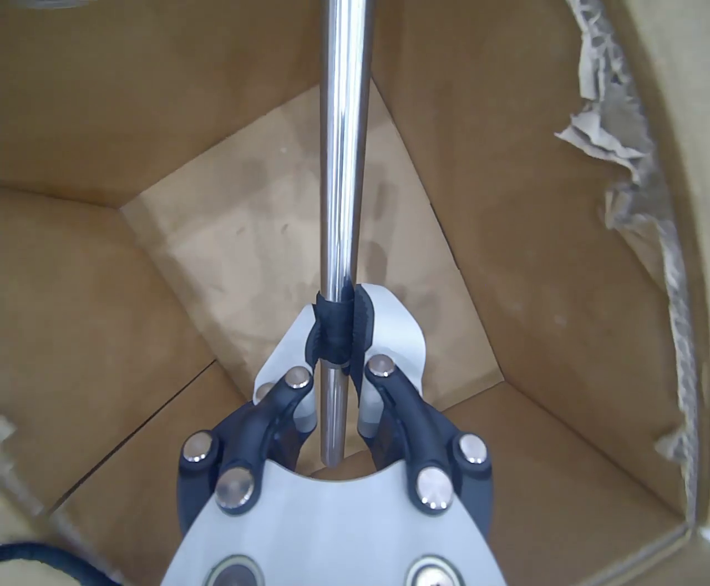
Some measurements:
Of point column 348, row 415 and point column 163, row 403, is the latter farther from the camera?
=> No.
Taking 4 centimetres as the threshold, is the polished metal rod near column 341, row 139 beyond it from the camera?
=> Yes.
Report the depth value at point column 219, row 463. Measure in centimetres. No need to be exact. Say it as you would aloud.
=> Seven centimetres.
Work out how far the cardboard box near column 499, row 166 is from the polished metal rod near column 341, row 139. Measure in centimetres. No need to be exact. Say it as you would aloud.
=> Eight centimetres.
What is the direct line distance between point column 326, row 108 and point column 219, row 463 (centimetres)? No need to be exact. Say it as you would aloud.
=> Eleven centimetres.
